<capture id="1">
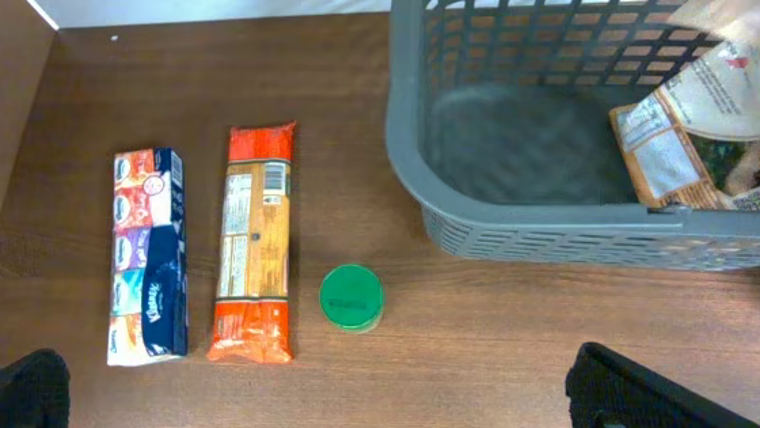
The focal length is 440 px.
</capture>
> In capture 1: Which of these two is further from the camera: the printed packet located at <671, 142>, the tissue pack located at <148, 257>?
the tissue pack
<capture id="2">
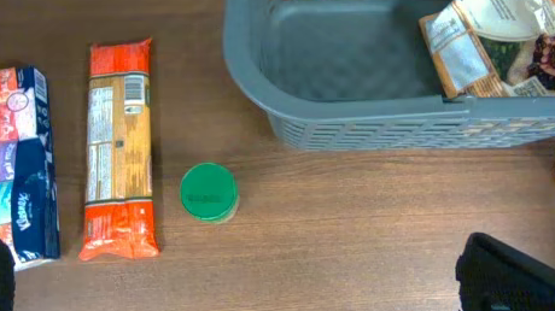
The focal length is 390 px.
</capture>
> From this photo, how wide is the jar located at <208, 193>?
0.067 metres
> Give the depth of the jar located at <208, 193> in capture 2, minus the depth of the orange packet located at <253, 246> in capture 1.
-0.089 metres
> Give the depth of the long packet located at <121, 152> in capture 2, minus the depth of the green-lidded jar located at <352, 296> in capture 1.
0.069 metres
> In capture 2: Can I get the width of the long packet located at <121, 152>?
0.086 metres
